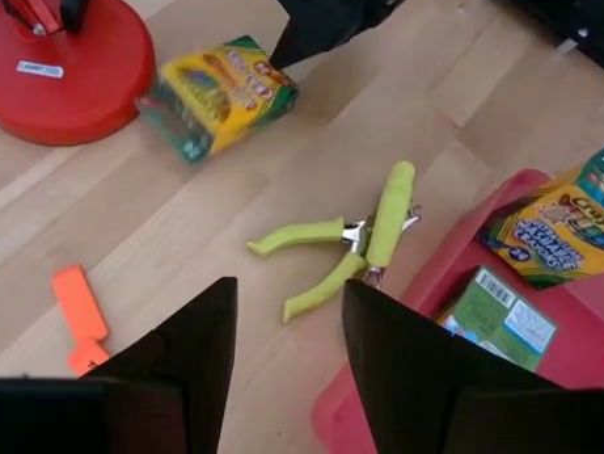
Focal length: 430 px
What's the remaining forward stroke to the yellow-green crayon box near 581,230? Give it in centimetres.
17.9 cm
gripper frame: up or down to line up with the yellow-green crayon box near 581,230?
down
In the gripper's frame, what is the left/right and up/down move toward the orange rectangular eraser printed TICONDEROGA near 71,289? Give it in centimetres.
13.4 cm left / 8.9 cm down
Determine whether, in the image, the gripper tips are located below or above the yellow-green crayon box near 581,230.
below
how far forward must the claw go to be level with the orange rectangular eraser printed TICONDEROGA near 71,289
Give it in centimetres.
16.3 cm
